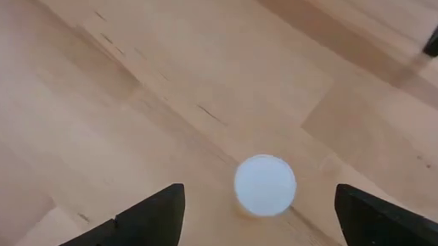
From where the picture was taken, the upright white-capped vial at x=265, y=185 is about 0.11 m away.
